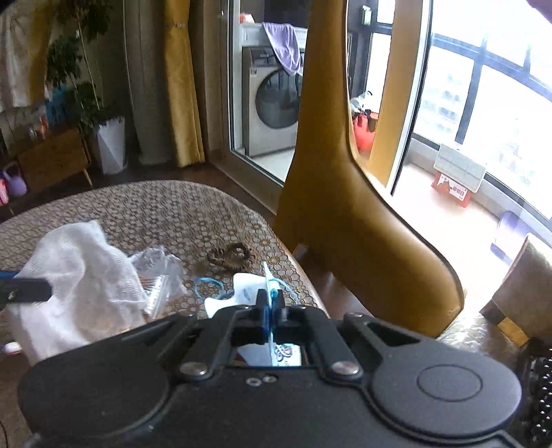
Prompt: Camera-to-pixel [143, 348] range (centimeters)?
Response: 6.4 centimeters

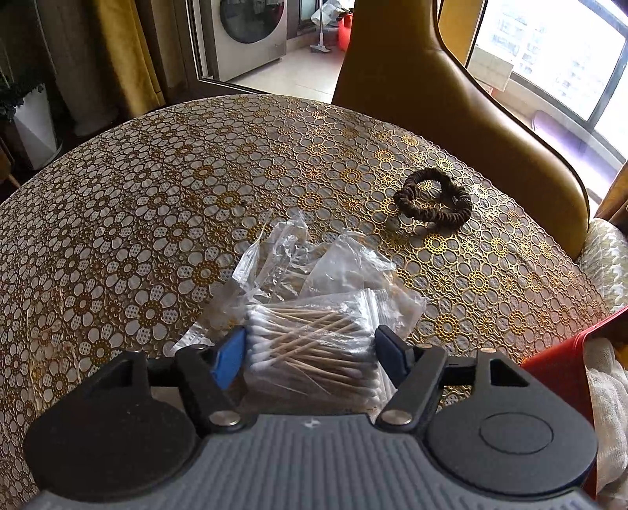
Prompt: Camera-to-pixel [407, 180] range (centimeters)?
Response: 22.9 centimeters

